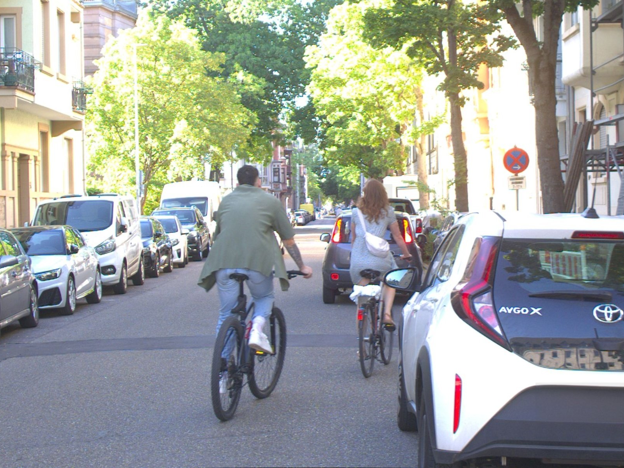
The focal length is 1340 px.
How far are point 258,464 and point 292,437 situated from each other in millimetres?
1049

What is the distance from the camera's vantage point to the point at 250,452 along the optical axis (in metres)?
8.44

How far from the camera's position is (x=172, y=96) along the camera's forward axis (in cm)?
6284

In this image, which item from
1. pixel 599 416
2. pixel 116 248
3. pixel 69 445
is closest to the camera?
pixel 599 416

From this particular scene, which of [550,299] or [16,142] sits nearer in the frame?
[550,299]

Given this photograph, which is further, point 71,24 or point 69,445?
point 71,24

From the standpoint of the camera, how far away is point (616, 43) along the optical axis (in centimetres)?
2850

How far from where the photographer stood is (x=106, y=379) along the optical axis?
40.0ft

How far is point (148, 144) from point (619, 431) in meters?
53.1

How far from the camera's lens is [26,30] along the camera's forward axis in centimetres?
3462

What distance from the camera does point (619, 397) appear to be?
244 inches

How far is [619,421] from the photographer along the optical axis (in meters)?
6.13

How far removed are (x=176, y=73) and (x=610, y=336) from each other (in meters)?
62.3

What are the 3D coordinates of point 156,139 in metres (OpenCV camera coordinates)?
(-7.70, -4.67, 66.13)

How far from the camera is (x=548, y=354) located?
625 centimetres

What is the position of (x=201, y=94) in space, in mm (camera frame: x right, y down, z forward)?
(-5261, -6579, 63378)

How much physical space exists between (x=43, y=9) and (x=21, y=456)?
27383 mm

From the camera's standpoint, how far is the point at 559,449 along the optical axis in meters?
6.19

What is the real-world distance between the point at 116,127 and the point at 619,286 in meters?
59.2

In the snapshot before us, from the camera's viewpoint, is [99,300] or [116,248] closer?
[99,300]

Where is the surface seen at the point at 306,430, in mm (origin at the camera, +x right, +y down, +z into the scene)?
(-40, 1363, 9316)

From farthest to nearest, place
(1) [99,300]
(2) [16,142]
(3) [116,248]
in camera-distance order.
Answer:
(2) [16,142] → (3) [116,248] → (1) [99,300]

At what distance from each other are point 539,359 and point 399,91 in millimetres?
47373
